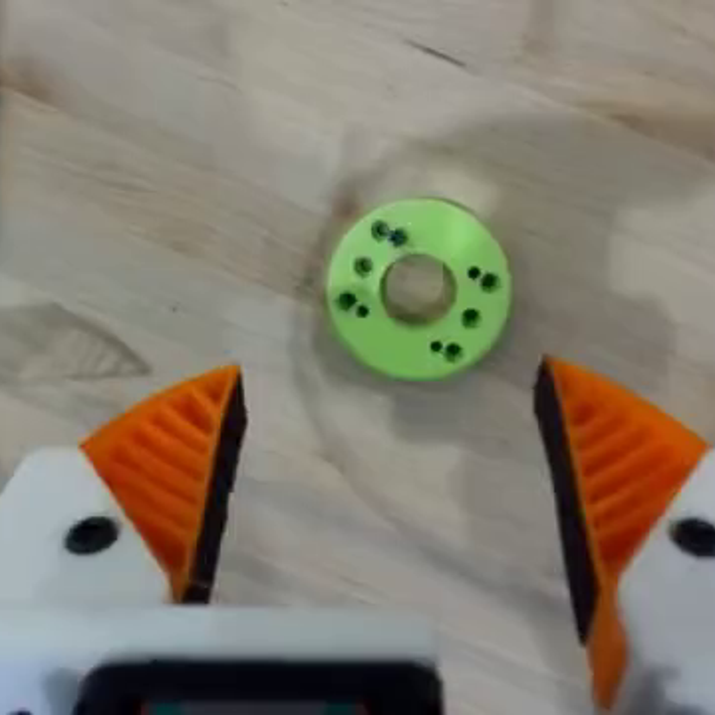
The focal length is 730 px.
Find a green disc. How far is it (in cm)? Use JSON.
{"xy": [420, 288], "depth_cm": 36.9}
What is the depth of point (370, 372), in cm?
38.1
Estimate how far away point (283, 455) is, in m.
0.394
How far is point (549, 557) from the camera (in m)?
0.394
